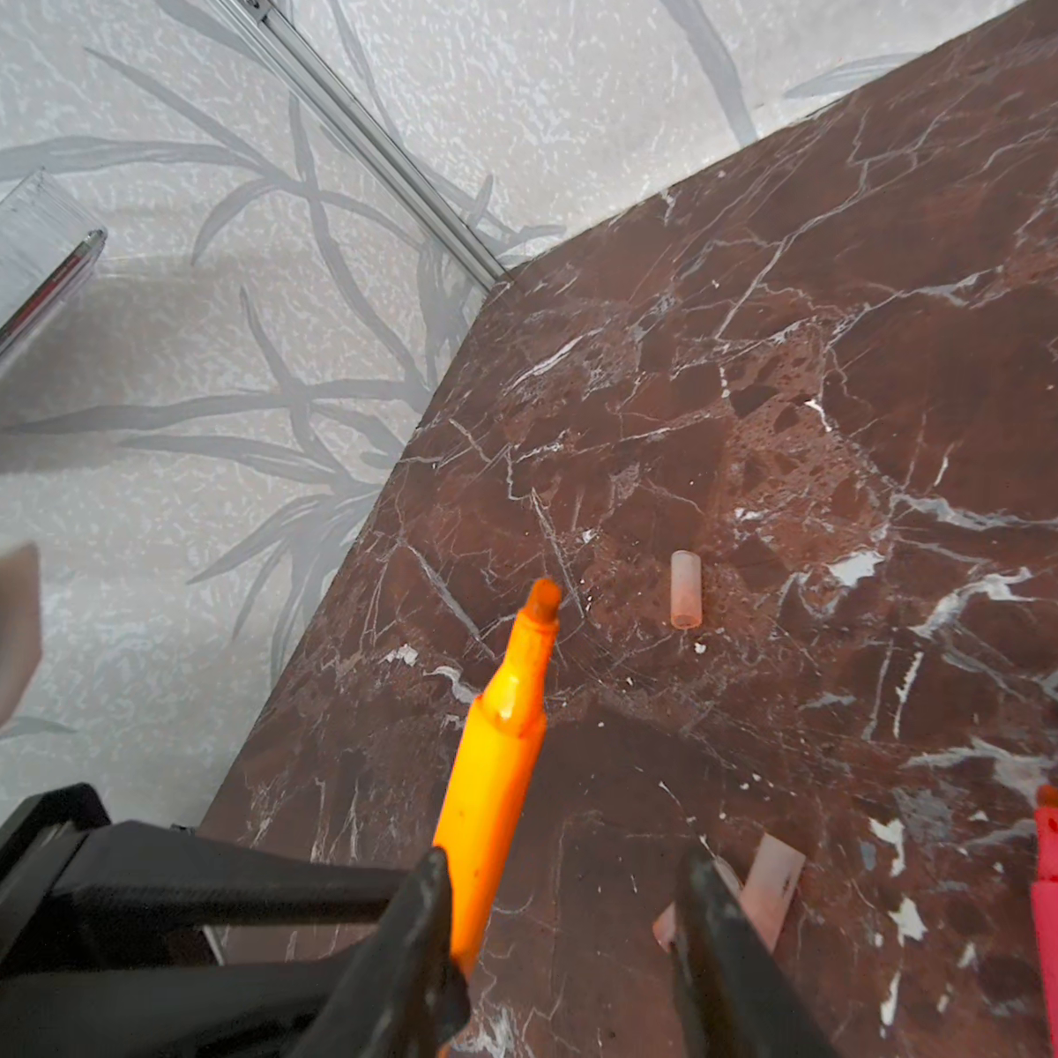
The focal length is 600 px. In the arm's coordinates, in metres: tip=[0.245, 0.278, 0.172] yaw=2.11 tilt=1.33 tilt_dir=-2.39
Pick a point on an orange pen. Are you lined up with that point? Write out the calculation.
Orange pen: at (508, 714)
Spot straight below the gripper: (898, 1006)
Gap right in the image ≈ -0.003 m
Gap up in the image ≈ 0.024 m
Image right, in the arm's axes = (cos(yaw), sin(yaw)) = (cos(2.11), sin(2.11)) = (-0.513, 0.858)
Image up, in the arm's axes = (-sin(yaw), cos(yaw)) = (-0.858, -0.513)
Move = gap right × image right + gap up × image up = -0.003 × (-0.513, 0.858) + 0.024 × (-0.858, -0.513) = (-0.019, -0.015) m
Target = tip + move = (0.245, 0.278) + (-0.019, -0.015) = (0.226, 0.263) m
Length of the move = √((-0.019)² + (-0.015)²) = 0.024 m
Lined up (within 0.02 m)? 0.024 ≥ 0.02, so no
